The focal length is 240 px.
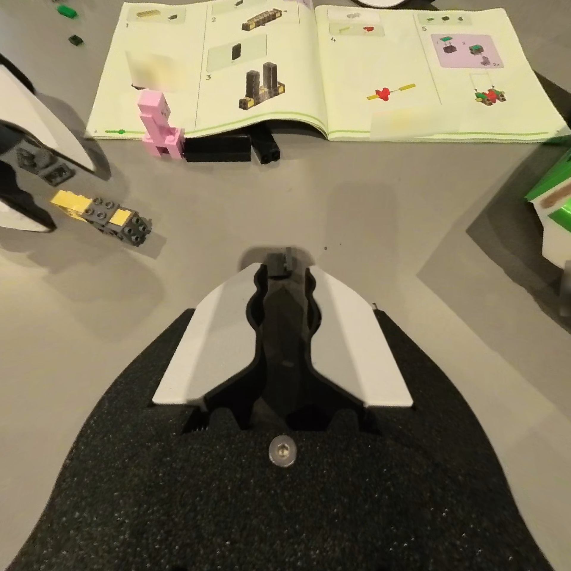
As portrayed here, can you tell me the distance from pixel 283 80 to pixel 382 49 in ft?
0.39

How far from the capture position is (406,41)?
234 mm

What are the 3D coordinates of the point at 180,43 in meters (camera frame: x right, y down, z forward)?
(-0.097, -0.224, 0.222)

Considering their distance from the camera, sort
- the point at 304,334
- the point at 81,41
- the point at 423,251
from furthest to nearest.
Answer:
the point at 81,41, the point at 423,251, the point at 304,334

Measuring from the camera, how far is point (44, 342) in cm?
13.8

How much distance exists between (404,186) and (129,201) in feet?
0.66

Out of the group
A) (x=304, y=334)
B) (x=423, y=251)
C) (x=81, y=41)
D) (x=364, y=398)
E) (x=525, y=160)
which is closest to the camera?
(x=364, y=398)

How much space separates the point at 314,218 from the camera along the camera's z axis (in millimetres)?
171

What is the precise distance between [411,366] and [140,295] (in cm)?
15.1

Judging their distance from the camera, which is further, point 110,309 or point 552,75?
point 552,75

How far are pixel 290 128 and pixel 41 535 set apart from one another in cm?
23.6

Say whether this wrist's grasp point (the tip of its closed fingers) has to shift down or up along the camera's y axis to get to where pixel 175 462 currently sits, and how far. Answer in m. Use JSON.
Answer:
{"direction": "down", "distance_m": 0.045}

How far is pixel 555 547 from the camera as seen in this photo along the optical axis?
0.382 feet

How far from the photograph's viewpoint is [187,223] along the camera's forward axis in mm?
166

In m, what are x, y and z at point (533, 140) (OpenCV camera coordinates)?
(0.205, -0.120, 0.197)

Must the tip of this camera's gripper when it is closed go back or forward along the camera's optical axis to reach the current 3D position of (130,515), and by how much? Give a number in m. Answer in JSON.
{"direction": "back", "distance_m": 0.102}

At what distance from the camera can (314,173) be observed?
0.602 feet

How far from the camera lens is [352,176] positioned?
184mm

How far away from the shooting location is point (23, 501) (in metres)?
0.12

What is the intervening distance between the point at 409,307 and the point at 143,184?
203 millimetres

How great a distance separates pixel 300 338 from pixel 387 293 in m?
0.06

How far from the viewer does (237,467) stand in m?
0.05

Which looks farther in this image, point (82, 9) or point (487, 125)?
point (82, 9)

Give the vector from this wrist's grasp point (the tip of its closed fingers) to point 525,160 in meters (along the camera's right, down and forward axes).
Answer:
(0.195, -0.092, 0.052)

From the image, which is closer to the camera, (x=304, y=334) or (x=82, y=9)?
(x=304, y=334)

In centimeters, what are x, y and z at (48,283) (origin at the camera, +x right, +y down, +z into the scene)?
(-14.8, -0.1, 14.9)

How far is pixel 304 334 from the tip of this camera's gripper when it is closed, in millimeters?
41
